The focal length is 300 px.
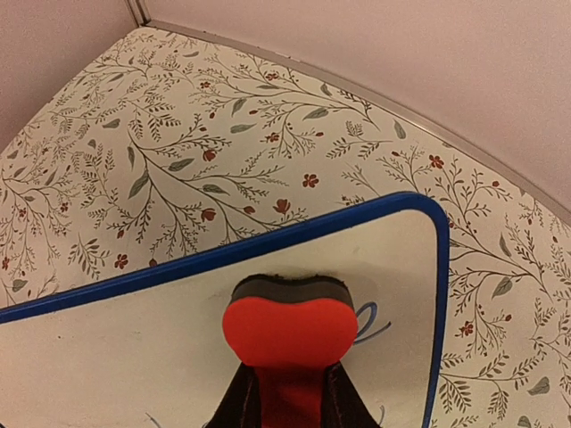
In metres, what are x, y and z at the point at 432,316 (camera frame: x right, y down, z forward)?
(0.062, 0.044, 0.114)

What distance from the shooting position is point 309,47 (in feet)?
1.26

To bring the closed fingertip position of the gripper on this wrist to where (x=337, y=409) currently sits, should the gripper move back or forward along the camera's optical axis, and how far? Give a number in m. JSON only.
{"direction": "back", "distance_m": 0.031}

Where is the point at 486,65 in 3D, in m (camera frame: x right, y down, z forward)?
(0.209, -0.154, 0.245)

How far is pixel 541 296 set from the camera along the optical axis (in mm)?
234

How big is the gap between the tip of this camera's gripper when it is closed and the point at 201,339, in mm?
35

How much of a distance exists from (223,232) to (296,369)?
217 mm

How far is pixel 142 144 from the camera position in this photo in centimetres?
34.4

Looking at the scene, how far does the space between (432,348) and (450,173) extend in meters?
0.24

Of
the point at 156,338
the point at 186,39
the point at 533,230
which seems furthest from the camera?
the point at 186,39

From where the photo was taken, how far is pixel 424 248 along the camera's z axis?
4.03 inches

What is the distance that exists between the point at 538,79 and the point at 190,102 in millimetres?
411

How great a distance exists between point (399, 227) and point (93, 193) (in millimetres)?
352

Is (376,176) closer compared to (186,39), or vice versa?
(376,176)

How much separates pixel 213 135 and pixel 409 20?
259 millimetres

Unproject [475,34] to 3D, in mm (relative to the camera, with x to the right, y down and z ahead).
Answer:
(189, -179, 228)

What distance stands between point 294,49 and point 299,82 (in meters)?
0.07

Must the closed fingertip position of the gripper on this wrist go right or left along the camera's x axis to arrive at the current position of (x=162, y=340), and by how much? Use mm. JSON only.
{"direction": "left", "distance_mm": 48}

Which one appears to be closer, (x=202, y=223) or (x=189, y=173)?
(x=202, y=223)

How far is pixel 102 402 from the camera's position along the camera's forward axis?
113mm

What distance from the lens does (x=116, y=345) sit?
10.0 cm

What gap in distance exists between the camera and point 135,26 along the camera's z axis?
53.0 cm

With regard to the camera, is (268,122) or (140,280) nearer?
(140,280)

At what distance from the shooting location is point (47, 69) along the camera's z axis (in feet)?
1.37

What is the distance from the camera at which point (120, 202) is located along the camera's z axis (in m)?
0.31

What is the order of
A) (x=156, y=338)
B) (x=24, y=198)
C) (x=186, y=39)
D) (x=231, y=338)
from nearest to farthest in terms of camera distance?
1. (x=231, y=338)
2. (x=156, y=338)
3. (x=24, y=198)
4. (x=186, y=39)

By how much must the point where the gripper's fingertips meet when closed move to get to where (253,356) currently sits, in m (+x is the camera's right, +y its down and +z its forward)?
(-0.011, -0.011, -0.012)
